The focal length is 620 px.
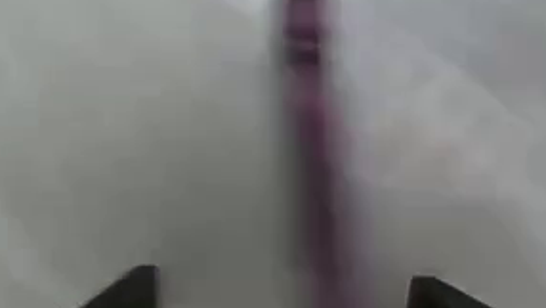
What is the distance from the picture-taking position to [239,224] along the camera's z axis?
9.6 cm

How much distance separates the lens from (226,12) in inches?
3.76

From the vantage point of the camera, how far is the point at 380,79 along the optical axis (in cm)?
9.7

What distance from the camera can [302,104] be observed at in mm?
98

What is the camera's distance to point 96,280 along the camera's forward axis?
97mm

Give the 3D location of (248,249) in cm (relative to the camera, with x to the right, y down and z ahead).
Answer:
(-0.4, 1.5, 9.6)

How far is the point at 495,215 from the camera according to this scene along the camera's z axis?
0.098m

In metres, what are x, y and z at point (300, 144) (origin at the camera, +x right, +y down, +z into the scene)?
(0.004, -0.001, 0.099)

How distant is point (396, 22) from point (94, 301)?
61 mm

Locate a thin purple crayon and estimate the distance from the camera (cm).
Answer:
[315, 195], 9.9 cm

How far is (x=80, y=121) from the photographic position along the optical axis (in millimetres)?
94

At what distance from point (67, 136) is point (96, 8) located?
0.065 feet

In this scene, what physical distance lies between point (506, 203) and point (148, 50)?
0.060m

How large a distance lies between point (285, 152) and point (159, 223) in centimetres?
2.2

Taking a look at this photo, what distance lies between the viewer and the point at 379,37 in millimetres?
97
